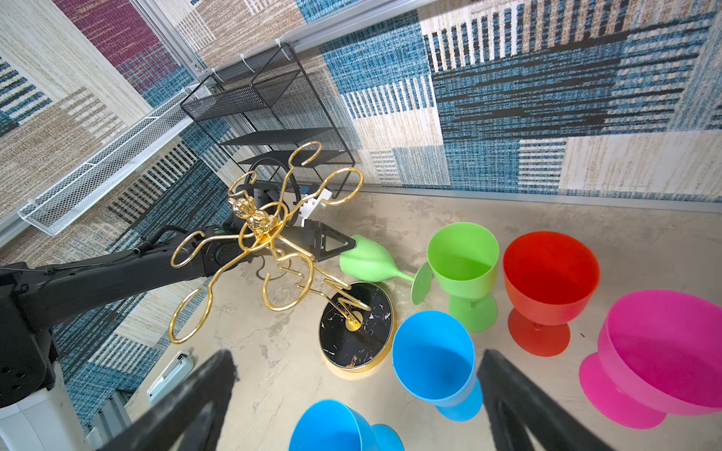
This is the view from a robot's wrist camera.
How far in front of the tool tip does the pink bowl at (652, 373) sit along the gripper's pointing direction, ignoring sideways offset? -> 94 mm
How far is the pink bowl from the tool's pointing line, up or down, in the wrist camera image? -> down by 146 mm
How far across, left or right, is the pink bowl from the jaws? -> right by 290 mm
